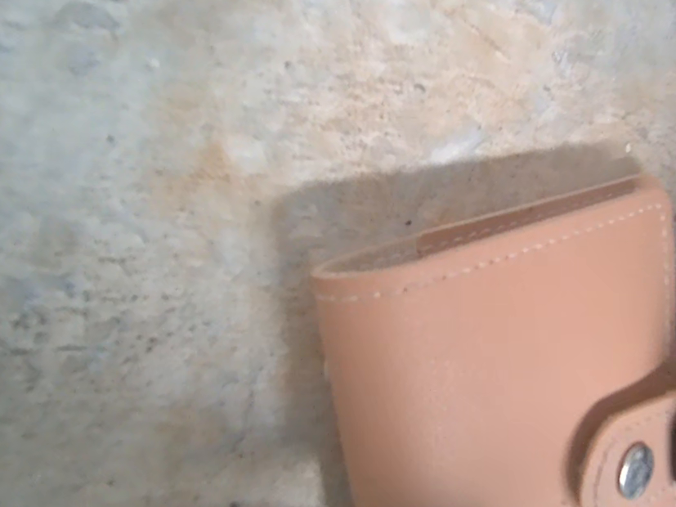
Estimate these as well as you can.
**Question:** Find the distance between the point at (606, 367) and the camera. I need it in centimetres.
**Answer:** 9.1 cm

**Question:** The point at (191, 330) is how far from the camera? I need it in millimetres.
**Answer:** 81 mm

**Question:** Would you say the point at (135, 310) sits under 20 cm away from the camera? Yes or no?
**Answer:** yes

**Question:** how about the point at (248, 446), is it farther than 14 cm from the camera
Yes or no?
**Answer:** no

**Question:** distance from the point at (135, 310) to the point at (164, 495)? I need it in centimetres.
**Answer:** 2.5 cm

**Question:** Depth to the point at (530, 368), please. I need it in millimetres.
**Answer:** 84 mm

